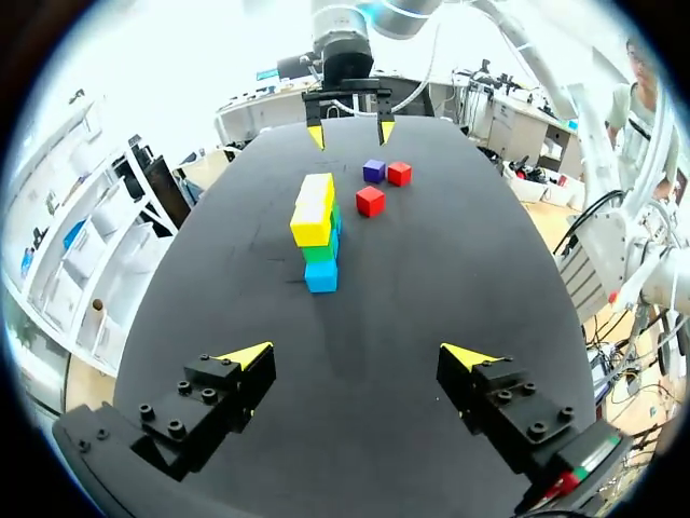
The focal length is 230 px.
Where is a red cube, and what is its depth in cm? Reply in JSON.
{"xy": [370, 199], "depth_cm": 31.0}
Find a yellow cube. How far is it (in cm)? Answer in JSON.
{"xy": [309, 223], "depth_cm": 19.8}
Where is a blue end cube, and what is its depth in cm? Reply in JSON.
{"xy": [319, 274], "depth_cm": 23.4}
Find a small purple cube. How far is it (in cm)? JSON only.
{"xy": [374, 167], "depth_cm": 36.5}
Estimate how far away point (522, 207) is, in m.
0.330
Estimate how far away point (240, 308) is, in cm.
25.1
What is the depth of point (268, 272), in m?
0.281
